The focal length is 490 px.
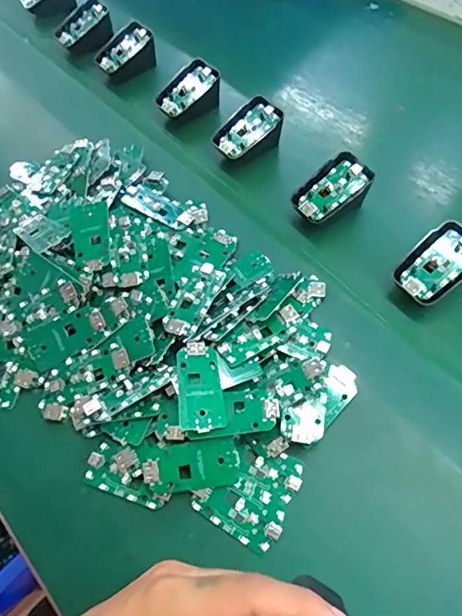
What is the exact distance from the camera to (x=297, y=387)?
0.342 meters

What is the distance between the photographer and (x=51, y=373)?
36.9 centimetres

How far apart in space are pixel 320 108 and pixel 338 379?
32.5 centimetres

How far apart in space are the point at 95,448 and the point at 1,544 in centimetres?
41.9

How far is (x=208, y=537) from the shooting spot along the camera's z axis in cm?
31.6

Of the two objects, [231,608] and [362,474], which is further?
[362,474]

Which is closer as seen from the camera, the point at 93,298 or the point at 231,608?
the point at 231,608

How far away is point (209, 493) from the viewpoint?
0.326m

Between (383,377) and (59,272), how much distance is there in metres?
0.262

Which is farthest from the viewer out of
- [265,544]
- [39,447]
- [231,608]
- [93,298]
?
[93,298]

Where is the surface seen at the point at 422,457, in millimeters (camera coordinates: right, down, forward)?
(129, 101, 328)

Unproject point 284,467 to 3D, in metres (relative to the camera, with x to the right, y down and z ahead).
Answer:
(0.037, 0.109, 0.333)

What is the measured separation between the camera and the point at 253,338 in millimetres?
361

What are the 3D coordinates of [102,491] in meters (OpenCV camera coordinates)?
(-0.088, 0.126, 0.333)

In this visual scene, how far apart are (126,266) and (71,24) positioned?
39.0 cm

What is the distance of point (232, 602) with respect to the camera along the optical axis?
0.210 metres

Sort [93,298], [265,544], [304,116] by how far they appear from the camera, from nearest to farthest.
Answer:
[265,544], [93,298], [304,116]

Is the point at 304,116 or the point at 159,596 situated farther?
the point at 304,116

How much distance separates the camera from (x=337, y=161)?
43.9 centimetres

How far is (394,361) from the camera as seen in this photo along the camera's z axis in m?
0.372

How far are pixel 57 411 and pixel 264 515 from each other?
0.547ft

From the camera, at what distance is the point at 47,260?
0.390 meters
